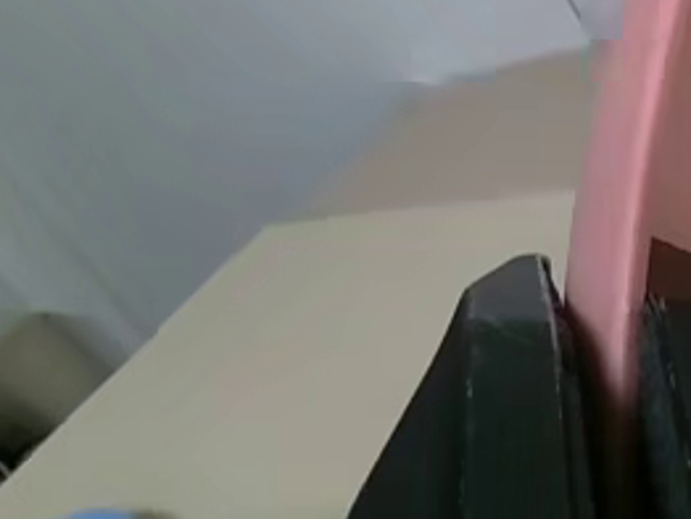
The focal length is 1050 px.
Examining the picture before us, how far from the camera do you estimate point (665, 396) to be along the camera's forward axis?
0.068m

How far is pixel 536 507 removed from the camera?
6.2 cm

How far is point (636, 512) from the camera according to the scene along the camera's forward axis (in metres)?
0.071

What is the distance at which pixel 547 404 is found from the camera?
0.223 feet

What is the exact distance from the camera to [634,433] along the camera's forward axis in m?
0.073

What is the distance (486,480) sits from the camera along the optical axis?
64 mm

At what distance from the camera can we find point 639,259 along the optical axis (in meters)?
0.075

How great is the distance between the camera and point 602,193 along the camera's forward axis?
79 millimetres

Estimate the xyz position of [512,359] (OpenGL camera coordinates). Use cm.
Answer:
(1.2, -0.7, -7.1)

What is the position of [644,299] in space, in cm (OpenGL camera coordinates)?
(2.2, -0.3, -7.5)

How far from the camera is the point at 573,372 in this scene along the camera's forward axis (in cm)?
7.1
